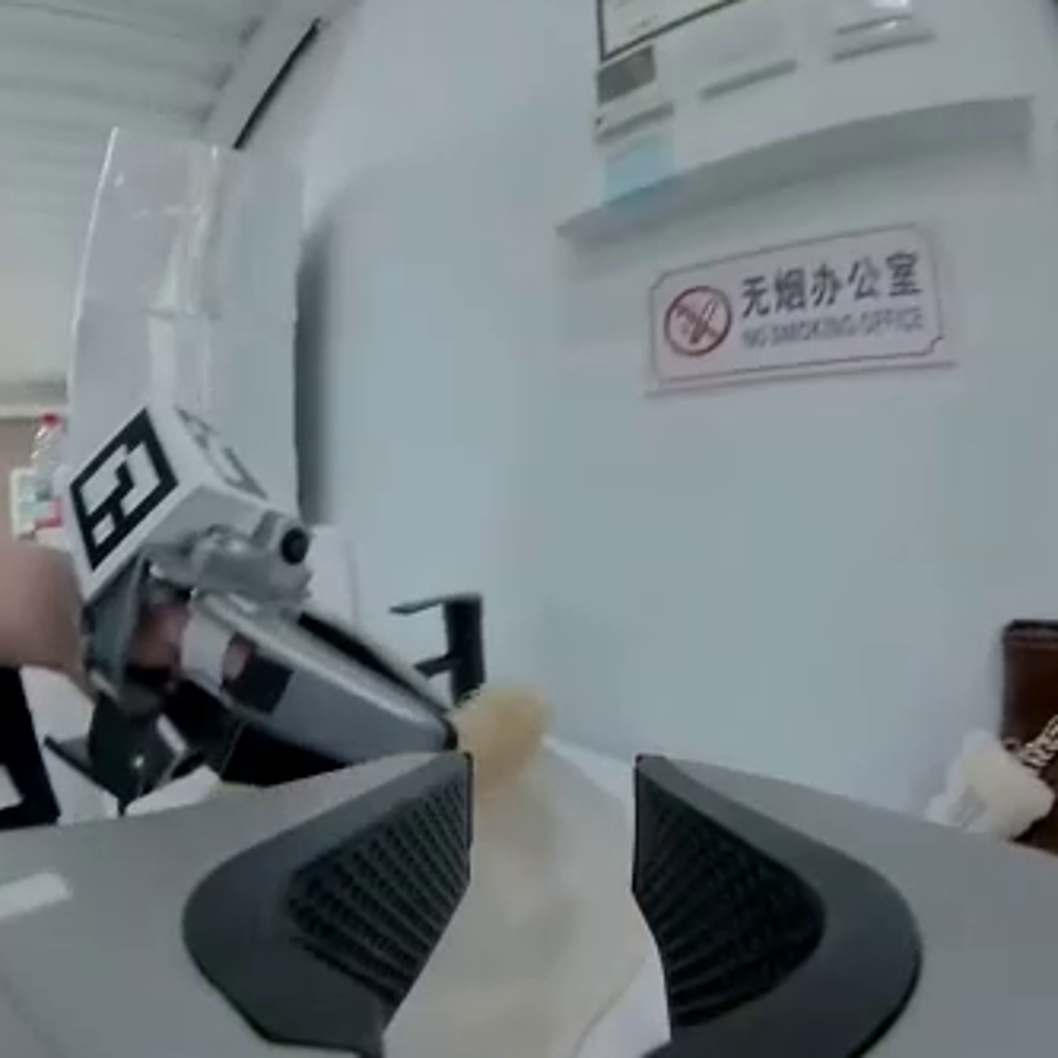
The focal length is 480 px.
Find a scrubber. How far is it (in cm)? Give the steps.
Location: (503, 722)
Opposite edges: (483, 688), (523, 767)
Size in pixels = sqrt((523 - 483)^2 + (767 - 688)^2) = 89 px
Real size ≈ 3.3 cm
Distance = focal length * real size / size in pixels = 480 * 3.3 / 89 = 17.8 cm
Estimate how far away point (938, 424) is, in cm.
29.1
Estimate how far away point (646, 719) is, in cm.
46.2
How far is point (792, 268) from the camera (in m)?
0.345
